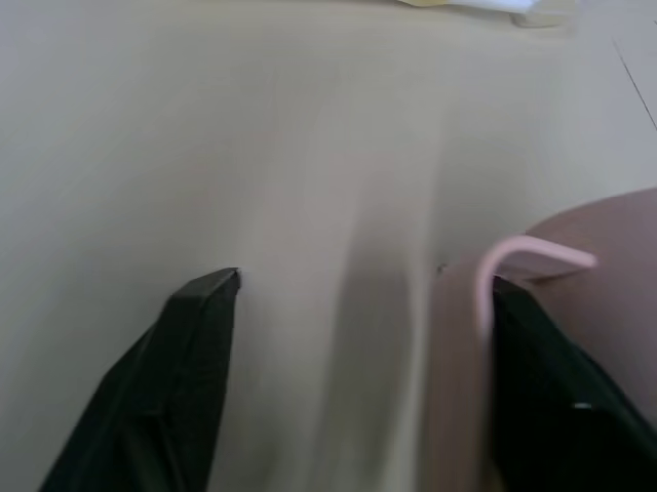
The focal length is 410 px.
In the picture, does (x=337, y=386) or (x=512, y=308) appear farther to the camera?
(x=337, y=386)

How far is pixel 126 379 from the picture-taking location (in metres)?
0.06

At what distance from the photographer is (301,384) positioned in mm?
96

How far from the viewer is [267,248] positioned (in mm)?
108

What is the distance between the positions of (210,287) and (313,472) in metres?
0.05

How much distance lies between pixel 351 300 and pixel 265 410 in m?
0.04

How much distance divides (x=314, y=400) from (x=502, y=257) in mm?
53

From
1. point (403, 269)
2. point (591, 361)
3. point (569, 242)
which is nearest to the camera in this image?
point (591, 361)

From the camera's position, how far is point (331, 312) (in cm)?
10.5

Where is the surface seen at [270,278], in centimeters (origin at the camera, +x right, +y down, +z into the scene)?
(-1.3, 0.8, 10.4)

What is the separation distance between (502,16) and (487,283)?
157mm

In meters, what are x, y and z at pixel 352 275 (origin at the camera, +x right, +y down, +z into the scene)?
(0.009, 0.008, 0.112)

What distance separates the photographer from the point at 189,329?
0.07 metres

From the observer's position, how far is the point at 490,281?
76 millimetres

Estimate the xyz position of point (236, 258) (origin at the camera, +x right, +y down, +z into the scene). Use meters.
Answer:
(-0.022, 0.003, 0.105)

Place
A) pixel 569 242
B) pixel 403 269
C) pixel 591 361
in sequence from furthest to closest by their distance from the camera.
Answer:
1. pixel 403 269
2. pixel 569 242
3. pixel 591 361

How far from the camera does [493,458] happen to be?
68 millimetres

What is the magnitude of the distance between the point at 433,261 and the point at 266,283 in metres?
0.05

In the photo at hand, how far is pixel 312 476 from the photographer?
0.09m

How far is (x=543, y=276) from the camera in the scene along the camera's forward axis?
0.09 meters

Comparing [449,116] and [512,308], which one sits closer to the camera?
[512,308]

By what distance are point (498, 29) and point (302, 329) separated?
0.521 feet

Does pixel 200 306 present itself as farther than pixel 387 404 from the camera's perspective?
No
